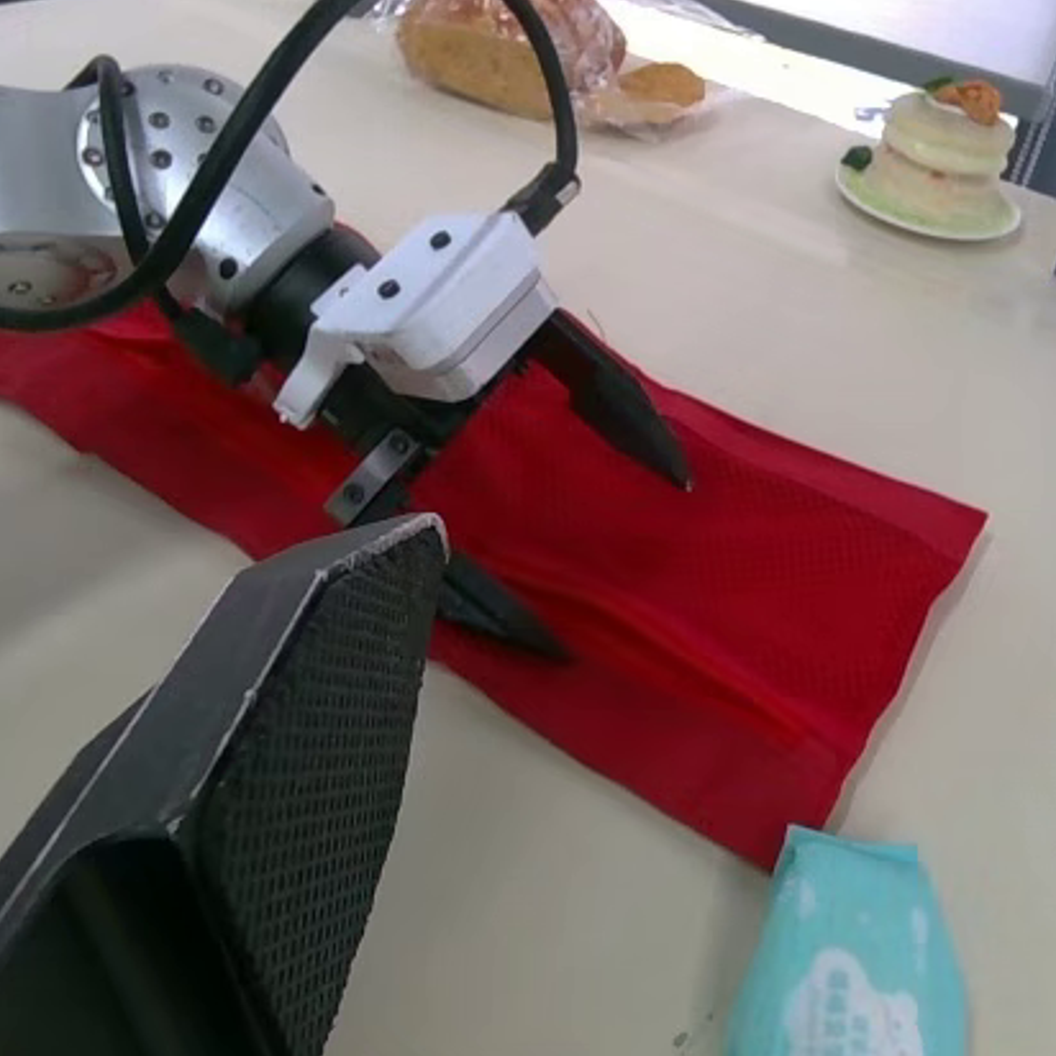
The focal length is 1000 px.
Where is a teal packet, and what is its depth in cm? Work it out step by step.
Location: (836, 1006)
Edges: (749, 967), (959, 967)
Apparent size = 959 - 749 = 210 px
Actual size: about 4.9 cm
Distance = focal length * actual size / apparent size = 1000 * 4.9 / 210 = 23.3 cm
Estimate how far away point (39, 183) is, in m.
0.260
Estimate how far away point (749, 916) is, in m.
0.251
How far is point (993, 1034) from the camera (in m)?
0.234
